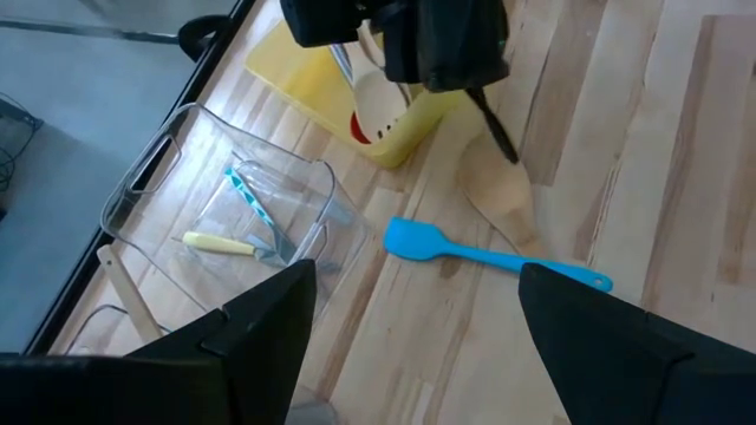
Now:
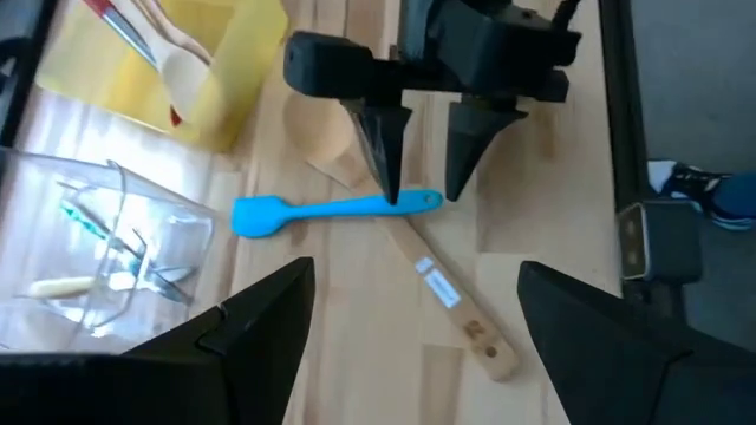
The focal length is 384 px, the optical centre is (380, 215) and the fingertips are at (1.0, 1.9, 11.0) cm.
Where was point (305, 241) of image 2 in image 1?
[454, 277]
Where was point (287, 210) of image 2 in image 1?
[444, 244]
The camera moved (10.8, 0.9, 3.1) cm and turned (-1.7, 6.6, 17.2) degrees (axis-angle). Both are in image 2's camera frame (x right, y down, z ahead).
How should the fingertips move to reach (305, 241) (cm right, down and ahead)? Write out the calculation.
Same point in image 1: (454, 277)
Lens distortion: small
Without the rotation = (454, 277) rotated by (1.7, -6.6, -17.2) degrees = (422, 247)
Parallax in x = 422 - 305 = 117 px
Pixels from centre = 422 - 380 = 42 px
Depth = (focal length * move right - pixels from centre * move ahead) / parallax = (384 * 10.8 - 42 * 3.1) / 117 = (4147.2 - 130.2) / 117 = 4017 / 117 = 34.3 cm
Right of the camera = (x - centre x) * depth / focal length = (305 - 380) * 34.3 / 384 = -6.7 cm
Down from the camera = (y - centre y) * depth / focal length = (241 - 215) * 34.3 / 384 = 2.3 cm
Offset = (right, down, depth) - fingertips = (-6.7, 2.3, 34.3) - (1.0, 1.9, 11.0) = (-7.7, 0.4, 23.3) cm
Is that point where the fingertips would close? no
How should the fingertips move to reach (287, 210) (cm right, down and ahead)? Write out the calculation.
Same point in image 1: (444, 244)
Lens distortion: small
Without the rotation = (444, 244) rotated by (1.7, -6.6, -17.2) degrees = (404, 219)
Parallax in x = 404 - 287 = 117 px
Pixels from centre = 404 - 380 = 24 px
Depth = (focal length * move right - pixels from centre * move ahead) / parallax = (384 * 10.8 - 24 * 3.1) / 117 = (4147.2 - 74.4) / 117 = 4072.8 / 117 = 34.8 cm
Right of the camera = (x - centre x) * depth / focal length = (287 - 380) * 34.8 / 384 = -8.4 cm
Down from the camera = (y - centre y) * depth / focal length = (210 - 215) * 34.8 / 384 = -0.5 cm
Offset = (right, down, depth) - fingertips = (-8.4, -0.5, 34.8) - (1.0, 1.9, 11.0) = (-9.4, -2.4, 23.8) cm
Is that point where the fingertips would close? no
